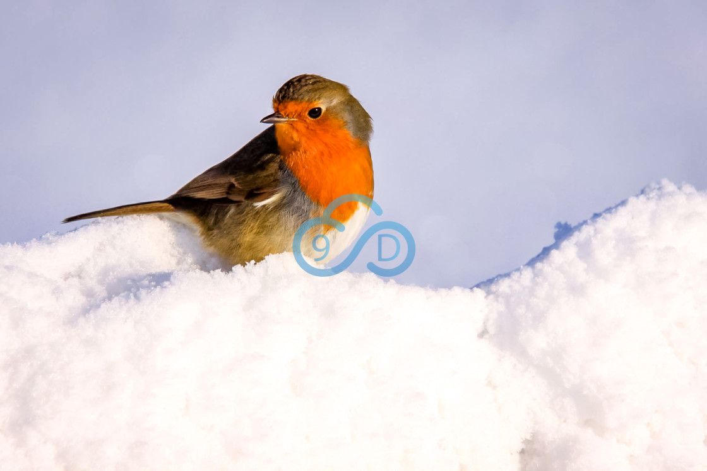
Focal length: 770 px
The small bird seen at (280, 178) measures 5.7 cm across.
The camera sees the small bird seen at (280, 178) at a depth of 30.3 cm.
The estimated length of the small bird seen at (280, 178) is 12.7 cm.
